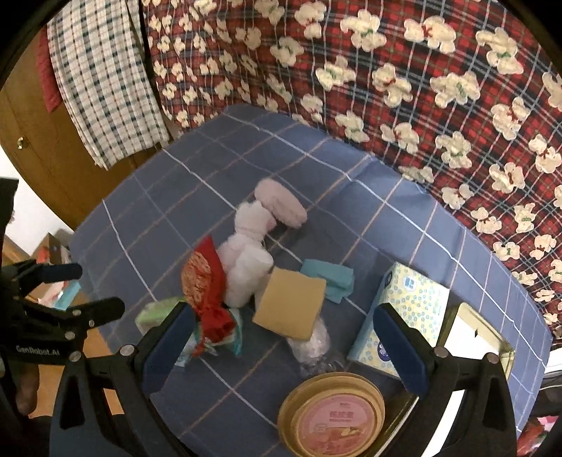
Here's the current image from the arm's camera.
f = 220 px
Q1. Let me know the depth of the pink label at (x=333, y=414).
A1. 15.8 cm

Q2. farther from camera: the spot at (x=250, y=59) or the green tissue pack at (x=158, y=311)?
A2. the spot at (x=250, y=59)

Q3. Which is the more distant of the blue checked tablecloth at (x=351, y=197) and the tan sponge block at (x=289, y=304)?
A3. the blue checked tablecloth

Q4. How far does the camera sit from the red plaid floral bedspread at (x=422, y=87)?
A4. 20.6 cm

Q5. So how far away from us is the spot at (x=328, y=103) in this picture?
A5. 35.0 cm

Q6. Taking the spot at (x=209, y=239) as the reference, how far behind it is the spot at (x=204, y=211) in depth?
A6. 7.5 cm

